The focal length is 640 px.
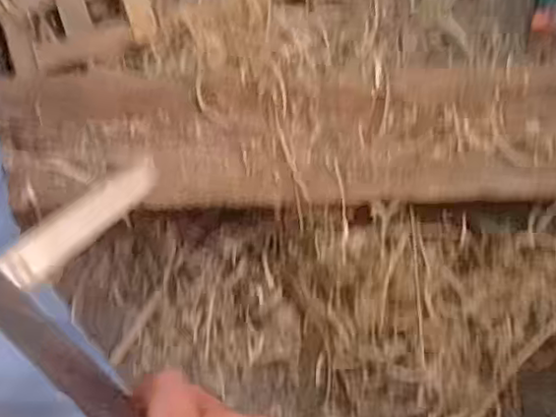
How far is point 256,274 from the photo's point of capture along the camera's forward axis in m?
0.54

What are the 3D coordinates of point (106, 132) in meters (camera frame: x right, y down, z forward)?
(-0.137, -0.062, 0.520)

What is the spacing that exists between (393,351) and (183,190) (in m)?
0.22

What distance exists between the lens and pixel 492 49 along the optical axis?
56.5 cm

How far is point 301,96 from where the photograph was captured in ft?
1.70

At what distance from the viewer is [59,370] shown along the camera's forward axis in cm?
29.0

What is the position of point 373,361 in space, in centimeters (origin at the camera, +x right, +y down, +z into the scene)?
(8.0, 12.8, 55.0)

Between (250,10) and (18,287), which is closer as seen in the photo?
(18,287)

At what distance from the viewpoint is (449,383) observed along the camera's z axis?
54.3 cm

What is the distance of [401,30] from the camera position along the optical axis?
0.56 metres

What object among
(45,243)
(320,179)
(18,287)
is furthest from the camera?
(320,179)

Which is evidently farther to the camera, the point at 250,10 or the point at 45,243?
the point at 250,10

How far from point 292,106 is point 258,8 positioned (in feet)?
0.31

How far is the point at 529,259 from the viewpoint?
1.788 feet

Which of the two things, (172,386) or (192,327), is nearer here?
(172,386)

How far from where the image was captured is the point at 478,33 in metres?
0.57

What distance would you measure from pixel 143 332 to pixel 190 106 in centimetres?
19.3

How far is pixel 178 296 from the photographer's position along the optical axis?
1.796 ft

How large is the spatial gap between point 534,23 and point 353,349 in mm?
339

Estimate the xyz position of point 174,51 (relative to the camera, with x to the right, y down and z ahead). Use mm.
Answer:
(-90, -136, 553)

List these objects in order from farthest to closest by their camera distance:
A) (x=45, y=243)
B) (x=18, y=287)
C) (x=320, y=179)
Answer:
(x=320, y=179) > (x=45, y=243) > (x=18, y=287)

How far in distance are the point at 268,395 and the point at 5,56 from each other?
0.37 meters

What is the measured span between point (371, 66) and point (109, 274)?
0.922ft
